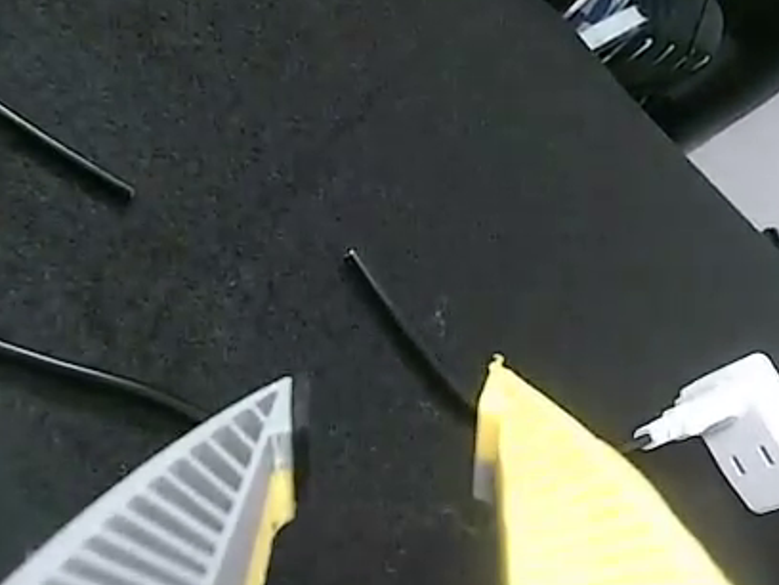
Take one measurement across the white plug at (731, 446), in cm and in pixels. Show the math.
Actual span: about 5.0 cm
Edges: (695, 381), (767, 511)
Span in the image = sqrt((767 - 695)^2 + (511 - 381)^2) = 149 px
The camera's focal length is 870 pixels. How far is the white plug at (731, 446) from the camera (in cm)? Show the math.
Depth = focal length * actual span / span in the image = 870 * 5.0 / 149 = 29.2 cm
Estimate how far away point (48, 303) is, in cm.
19.1
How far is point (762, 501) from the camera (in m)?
0.299
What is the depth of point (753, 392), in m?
0.295
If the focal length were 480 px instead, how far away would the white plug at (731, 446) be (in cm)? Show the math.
Depth = focal length * actual span / span in the image = 480 * 5.0 / 149 = 16.1 cm
